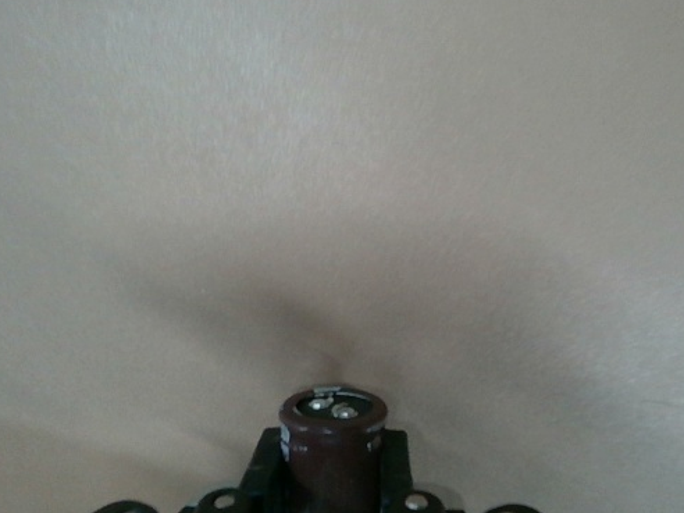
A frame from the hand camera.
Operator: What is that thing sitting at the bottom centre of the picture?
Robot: It looks like a dark brown electrolytic capacitor with two metal terminals on its end, held between black gripper jaws.
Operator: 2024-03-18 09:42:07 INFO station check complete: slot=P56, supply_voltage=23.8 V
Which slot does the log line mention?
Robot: The log line gives the slot as P56.
Operator: distance from the spot at x=10, y=484 to the dark brown electrolytic capacitor at pixel x=332, y=424?
Robot: It's about 4.6 inches.
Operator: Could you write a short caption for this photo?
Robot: A black gripper holds a brown cylindrical component over a plain beige surface.
Operator: Give me the range from the camera to the spot at x=456, y=114.
Robot: About 6.3 inches from the camera.
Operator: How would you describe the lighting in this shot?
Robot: The lighting is soft and rather dim, with blurry shadows spread across the pale surface.
Operator: Where along the depth axis is the dark brown electrolytic capacitor at pixel x=332, y=424, counting from the camera?
Robot: I'd say 5.2 inches.
